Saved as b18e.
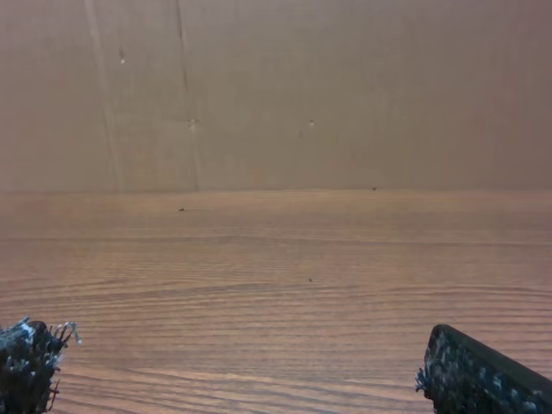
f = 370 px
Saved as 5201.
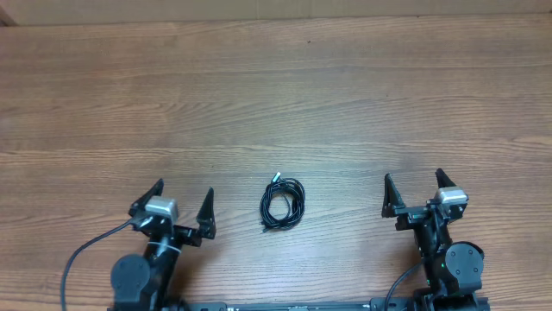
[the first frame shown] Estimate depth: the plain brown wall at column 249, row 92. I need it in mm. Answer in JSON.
{"result_mm": 576}
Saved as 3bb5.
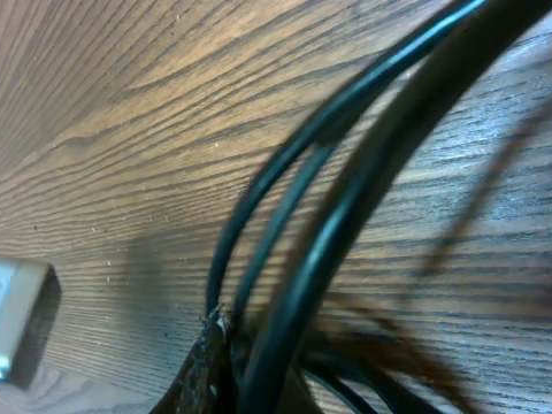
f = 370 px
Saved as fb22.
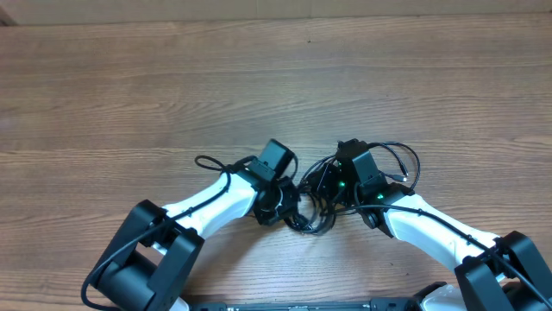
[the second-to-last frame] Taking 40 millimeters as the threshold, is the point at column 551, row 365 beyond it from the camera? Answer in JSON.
{"result": true}
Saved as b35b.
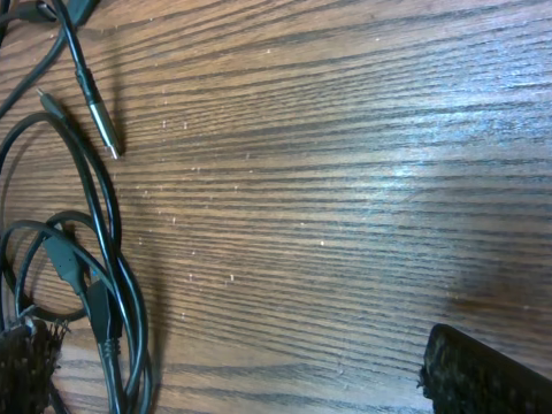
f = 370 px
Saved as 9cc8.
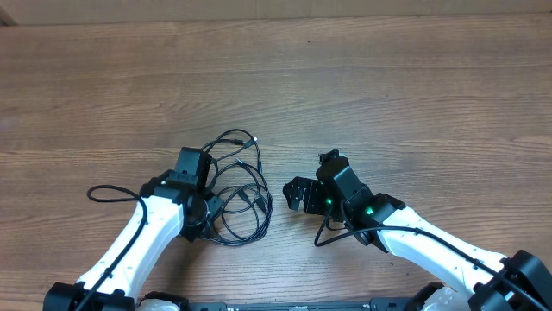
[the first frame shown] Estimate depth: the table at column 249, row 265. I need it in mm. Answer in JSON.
{"result_mm": 440}
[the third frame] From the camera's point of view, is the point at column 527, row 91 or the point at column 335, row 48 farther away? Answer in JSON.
{"result": "point at column 335, row 48"}
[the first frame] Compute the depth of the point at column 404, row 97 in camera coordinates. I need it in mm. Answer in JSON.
{"result_mm": 570}
